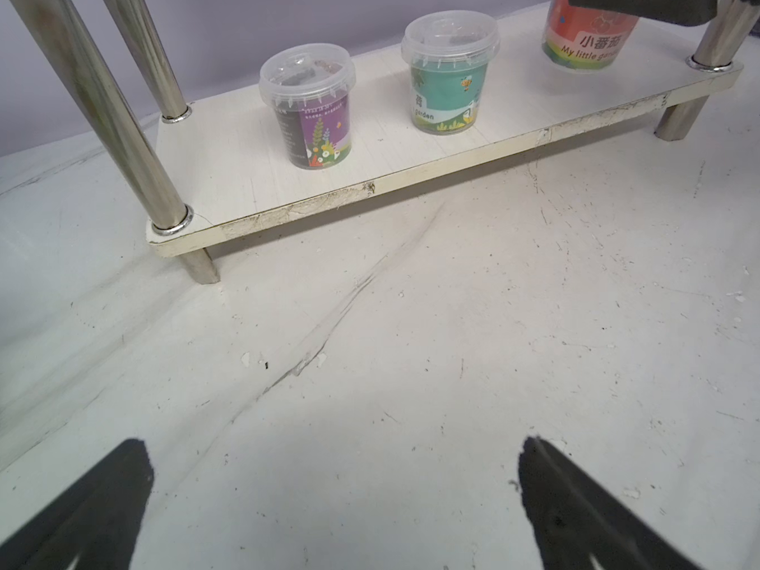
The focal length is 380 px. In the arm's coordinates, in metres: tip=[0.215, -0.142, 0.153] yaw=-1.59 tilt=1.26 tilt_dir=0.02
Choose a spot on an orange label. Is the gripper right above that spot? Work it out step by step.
Orange label: at (584, 33)
Spot straight below the gripper: (372, 557)
Offset right in the image ≈ 0.168 m
Offset up in the image ≈ 0.247 m
Image right, in the arm's axes = (cos(yaw), sin(yaw)) = (cos(-1.59), sin(-1.59)) = (-0.019, -1.000)
Image up, in the arm's axes = (-sin(yaw), cos(yaw)) = (1.000, -0.019)
Move = offset right × image right + offset up × image up = 0.168 × (-0.019, -1.000) + 0.247 × (1.000, -0.019) = (0.244, -0.173) m
New position = tip + move = (0.215, -0.142) + (0.244, -0.173) = (0.459, -0.315) m
Length of the move = √(0.244² + (-0.173)²) = 0.299 m
Lined up (within 0.02 m)? 0.299 ≥ 0.02, so no
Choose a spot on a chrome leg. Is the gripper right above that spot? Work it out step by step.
Chrome leg: at (737, 14)
Spot straight below the gripper: (372, 557)
Offset right in the image ≈ 0.303 m
Offset up in the image ≈ 0.289 m
Image right, in the arm's axes = (cos(yaw), sin(yaw)) = (cos(-1.59), sin(-1.59)) = (-0.019, -1.000)
Image up, in the arm's axes = (-sin(yaw), cos(yaw)) = (1.000, -0.019)
Move = offset right × image right + offset up × image up = 0.303 × (-0.019, -1.000) + 0.289 × (1.000, -0.019) = (0.283, -0.308) m
New position = tip + move = (0.215, -0.142) + (0.283, -0.308) = (0.498, -0.450) m
Length of the move = √(0.283² + (-0.308)²) = 0.418 m
Lined up (within 0.02 m)? 0.418 ≥ 0.02, so no
